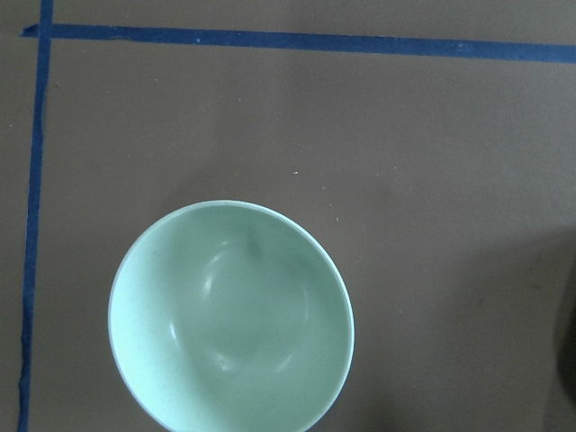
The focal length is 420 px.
How much larger is the depth of the spot at pixel (47,413) than that of the spot at pixel (461,329) in millimetres? No need to be exact. 42 millimetres
What depth would a depth sensor at the camera report for the spot at pixel (396,385) in millimetres? No need to be exact. 262 millimetres
Need depth of the empty green bowl near (230,316) from the camera. Measure in millimetres. No need to be exact. 267 millimetres
Kindly provide the distance between the spot at pixel (223,335) and the empty green bowl near (230,316). Measure in millimetres. No need to be exact. 13 millimetres
